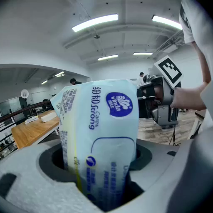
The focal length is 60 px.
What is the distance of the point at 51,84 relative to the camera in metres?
5.281

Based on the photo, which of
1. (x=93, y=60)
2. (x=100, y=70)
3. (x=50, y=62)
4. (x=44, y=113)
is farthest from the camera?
(x=100, y=70)

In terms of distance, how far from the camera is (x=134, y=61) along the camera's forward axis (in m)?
4.208

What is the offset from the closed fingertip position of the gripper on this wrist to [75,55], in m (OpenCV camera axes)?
(-1.730, -3.076, 2.694)

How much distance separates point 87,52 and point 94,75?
1.941 meters

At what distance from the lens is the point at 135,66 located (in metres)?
4.321

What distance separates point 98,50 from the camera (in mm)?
3141

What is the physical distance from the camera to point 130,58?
163.11 inches

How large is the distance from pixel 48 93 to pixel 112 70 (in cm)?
710.4

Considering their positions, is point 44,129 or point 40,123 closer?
point 44,129

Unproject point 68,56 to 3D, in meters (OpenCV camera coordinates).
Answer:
(-1.798, -2.571, 2.299)

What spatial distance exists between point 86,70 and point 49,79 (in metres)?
3.539

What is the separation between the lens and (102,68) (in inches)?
180.99

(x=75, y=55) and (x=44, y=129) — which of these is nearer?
(x=44, y=129)

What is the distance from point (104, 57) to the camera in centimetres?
314.0

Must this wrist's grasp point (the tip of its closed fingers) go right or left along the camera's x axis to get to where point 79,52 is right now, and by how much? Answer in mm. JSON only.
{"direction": "left", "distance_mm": 1490}

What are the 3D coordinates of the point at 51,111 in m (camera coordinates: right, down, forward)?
(-1.160, 0.114, 1.038)

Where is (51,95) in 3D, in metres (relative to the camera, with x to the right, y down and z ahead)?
(-6.359, -1.324, 5.589)

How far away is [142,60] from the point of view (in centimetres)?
410.2

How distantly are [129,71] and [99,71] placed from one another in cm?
235.5

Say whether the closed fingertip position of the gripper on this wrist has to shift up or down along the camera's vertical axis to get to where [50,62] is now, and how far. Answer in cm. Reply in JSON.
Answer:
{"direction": "up", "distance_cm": 159.8}

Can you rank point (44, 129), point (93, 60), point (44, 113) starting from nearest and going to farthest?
point (44, 129), point (44, 113), point (93, 60)

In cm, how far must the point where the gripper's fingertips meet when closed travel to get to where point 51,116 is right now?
97.4

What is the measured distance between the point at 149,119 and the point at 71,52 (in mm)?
4705

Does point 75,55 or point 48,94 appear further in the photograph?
point 48,94

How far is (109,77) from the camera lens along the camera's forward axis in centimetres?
475.5

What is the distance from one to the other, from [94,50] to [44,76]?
489.3 centimetres
